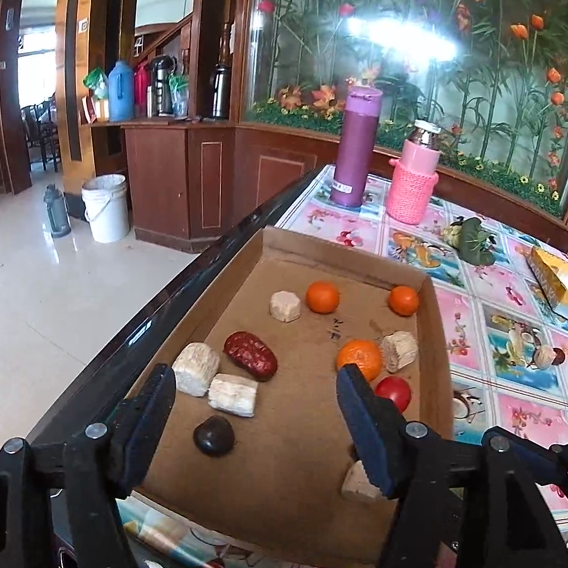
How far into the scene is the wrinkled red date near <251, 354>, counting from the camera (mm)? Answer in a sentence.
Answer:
From the lens, the wrinkled red date near <251, 354> is about 219 mm away.
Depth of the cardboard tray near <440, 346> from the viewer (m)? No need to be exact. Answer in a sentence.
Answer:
The cardboard tray near <440, 346> lies at roughly 0.23 m from the camera.
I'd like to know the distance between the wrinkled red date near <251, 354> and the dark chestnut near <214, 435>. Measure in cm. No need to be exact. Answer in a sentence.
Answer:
From the wrinkled red date near <251, 354> to the dark chestnut near <214, 435> it is 7 cm.
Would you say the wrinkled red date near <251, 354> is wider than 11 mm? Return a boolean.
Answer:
true
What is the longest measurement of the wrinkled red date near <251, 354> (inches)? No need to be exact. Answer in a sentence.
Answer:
The longest visible dimension of the wrinkled red date near <251, 354> is 2 in.
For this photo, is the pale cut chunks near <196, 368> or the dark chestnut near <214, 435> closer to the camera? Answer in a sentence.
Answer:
Out of the pale cut chunks near <196, 368> and the dark chestnut near <214, 435>, closest to the camera is the dark chestnut.
